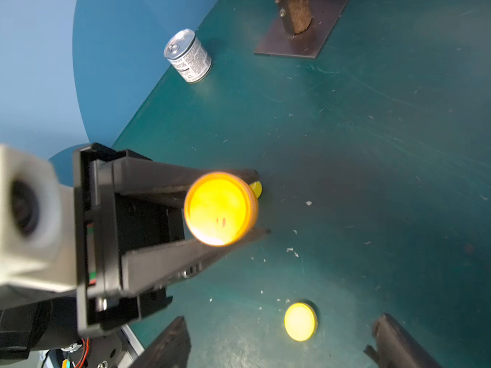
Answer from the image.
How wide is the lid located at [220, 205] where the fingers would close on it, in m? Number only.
0.034
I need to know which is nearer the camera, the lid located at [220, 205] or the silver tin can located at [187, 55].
lid
